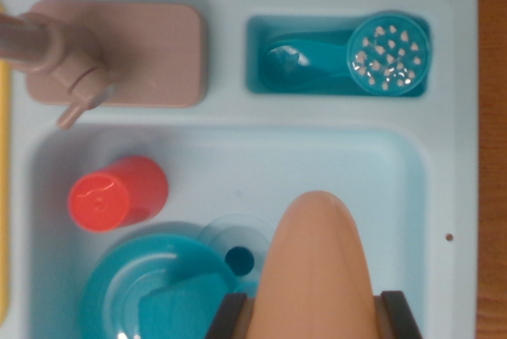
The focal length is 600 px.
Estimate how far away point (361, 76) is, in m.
0.296
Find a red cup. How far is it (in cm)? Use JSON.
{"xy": [124, 194], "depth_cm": 30.7}
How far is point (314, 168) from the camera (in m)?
0.361
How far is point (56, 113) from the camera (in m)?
0.299
